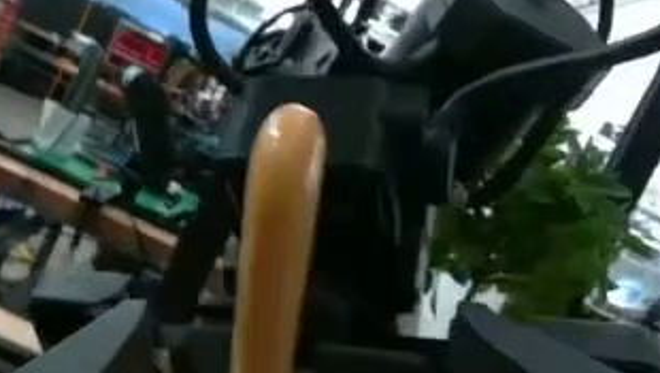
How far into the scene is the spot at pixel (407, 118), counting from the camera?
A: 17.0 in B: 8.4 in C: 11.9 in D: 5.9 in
B
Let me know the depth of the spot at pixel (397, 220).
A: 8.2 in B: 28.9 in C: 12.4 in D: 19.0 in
A
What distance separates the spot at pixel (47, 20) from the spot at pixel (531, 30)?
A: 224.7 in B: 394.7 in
A
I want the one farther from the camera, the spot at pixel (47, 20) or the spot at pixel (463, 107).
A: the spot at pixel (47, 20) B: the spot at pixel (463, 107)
A
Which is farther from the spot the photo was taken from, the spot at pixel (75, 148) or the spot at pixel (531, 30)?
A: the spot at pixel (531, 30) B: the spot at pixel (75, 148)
B
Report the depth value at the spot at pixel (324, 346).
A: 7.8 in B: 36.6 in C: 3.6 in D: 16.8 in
A
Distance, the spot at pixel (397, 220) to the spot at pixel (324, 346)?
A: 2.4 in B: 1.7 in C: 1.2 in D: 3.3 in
B
